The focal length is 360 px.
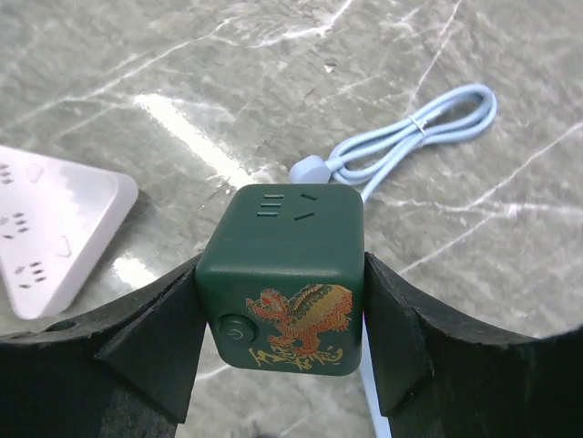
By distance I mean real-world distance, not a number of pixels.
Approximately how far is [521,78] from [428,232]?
0.649 ft

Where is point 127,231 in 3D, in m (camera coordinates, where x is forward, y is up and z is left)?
(0.323, -0.013, 0.154)

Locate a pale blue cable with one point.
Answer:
[428, 124]

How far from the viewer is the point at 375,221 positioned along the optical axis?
34.6 centimetres

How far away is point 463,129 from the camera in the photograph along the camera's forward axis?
13.93 inches

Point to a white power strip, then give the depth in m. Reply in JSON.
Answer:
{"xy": [50, 233], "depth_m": 0.280}

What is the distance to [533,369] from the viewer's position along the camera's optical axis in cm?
4.3

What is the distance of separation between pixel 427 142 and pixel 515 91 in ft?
0.42

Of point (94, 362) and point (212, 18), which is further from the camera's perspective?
point (212, 18)

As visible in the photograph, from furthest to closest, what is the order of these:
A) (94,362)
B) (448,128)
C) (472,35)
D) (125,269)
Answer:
1. (472,35)
2. (448,128)
3. (125,269)
4. (94,362)

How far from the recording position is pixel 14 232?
283mm

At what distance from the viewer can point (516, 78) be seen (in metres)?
0.38

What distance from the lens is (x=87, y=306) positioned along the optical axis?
313 mm

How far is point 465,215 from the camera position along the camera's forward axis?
1.164ft

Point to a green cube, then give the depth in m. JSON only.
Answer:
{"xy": [287, 228], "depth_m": 0.129}

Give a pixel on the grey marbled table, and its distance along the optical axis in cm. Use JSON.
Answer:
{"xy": [137, 56], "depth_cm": 34.2}

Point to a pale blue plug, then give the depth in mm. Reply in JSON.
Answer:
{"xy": [310, 172], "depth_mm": 307}

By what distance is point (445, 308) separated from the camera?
0.09m

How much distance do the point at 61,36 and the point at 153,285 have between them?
0.35 meters

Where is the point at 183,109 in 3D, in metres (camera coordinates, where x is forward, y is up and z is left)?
(0.340, 0.102, 0.109)

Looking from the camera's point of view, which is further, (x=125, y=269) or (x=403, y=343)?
(x=125, y=269)

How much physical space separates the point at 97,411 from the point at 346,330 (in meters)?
0.08
